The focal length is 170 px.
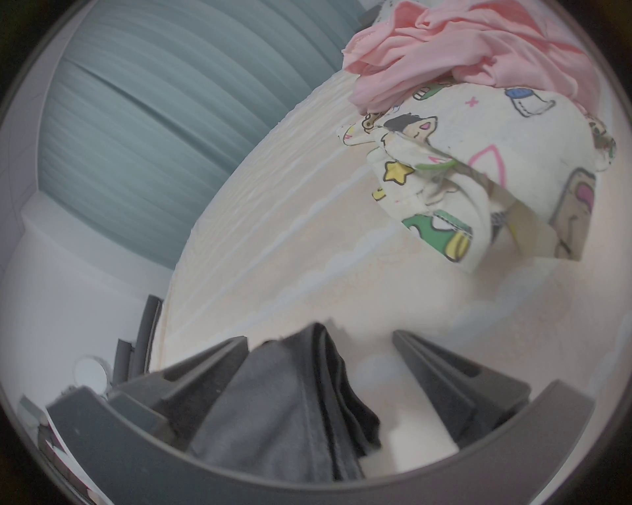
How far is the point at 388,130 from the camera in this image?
0.343 ft

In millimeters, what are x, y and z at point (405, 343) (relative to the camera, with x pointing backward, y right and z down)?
(-70, 43, 43)

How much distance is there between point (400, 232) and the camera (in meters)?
0.11

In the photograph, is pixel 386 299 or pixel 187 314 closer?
pixel 386 299

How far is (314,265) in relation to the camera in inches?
5.70

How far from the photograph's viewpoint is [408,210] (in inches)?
3.95

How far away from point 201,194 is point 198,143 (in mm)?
460

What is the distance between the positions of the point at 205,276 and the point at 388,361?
1.320 feet

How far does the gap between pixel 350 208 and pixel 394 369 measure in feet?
0.41

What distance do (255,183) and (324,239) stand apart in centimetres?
34.2

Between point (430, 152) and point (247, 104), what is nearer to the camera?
point (430, 152)

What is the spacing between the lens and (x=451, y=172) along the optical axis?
0.226ft

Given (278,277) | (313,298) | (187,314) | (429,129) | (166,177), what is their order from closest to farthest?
(429,129), (313,298), (278,277), (187,314), (166,177)

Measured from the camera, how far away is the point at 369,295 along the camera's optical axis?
0.337 feet

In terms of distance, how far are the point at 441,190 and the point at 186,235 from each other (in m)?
2.14

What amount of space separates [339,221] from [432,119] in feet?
0.34

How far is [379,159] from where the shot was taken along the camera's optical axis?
113 millimetres

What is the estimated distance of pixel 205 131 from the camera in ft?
3.14

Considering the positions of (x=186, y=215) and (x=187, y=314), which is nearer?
(x=187, y=314)

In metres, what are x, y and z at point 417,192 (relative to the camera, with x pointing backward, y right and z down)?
(-0.097, 0.066, -0.039)

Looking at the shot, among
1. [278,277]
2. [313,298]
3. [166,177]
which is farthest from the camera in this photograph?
[166,177]

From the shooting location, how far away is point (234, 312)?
0.654ft

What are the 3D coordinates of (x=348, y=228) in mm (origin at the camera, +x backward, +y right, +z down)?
(-138, 27, -21)
